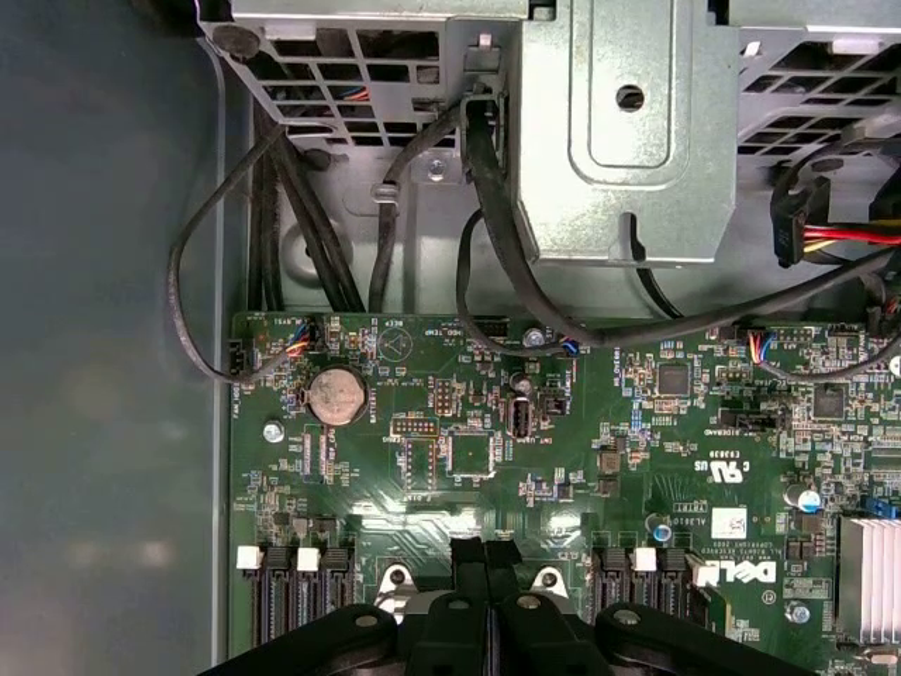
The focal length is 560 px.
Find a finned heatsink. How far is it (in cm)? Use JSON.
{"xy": [867, 578], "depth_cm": 19.5}
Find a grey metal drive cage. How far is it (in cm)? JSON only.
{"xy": [618, 127], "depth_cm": 12.1}
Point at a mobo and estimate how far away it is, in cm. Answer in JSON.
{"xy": [563, 465], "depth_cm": 20.5}
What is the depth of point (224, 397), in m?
0.202
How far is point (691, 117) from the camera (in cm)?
12.1
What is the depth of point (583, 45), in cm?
12.1
